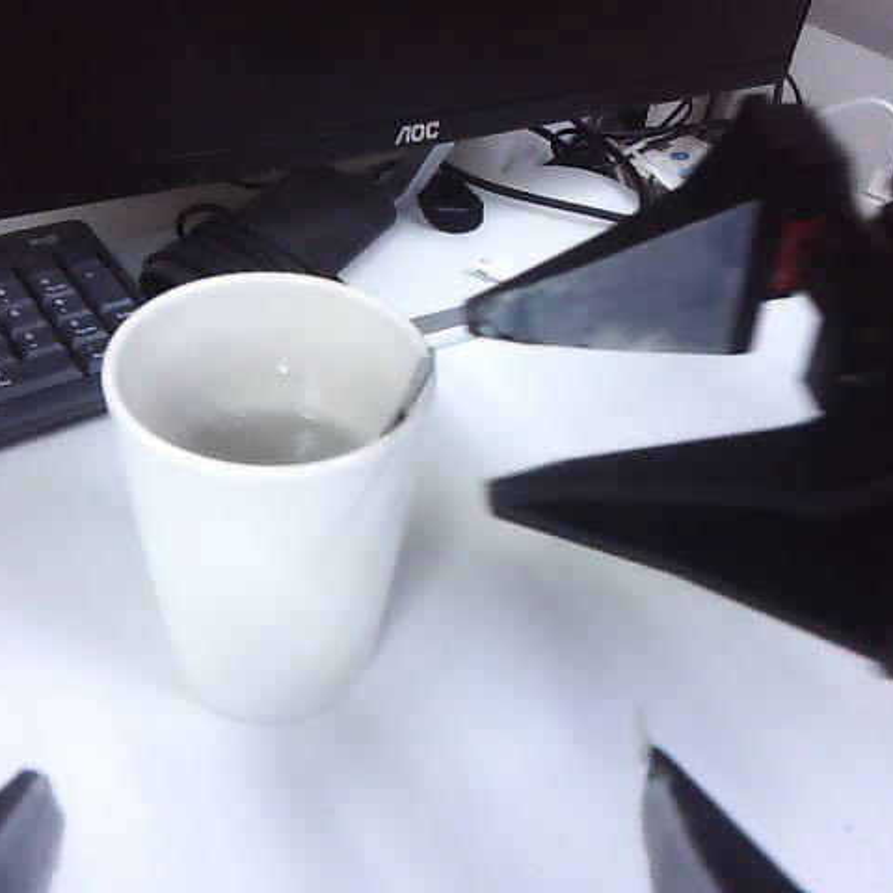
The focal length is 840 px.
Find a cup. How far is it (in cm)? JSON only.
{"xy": [253, 386], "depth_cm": 25.7}
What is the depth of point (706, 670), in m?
0.306
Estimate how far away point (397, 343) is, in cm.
23.2
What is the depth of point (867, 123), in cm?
67.3
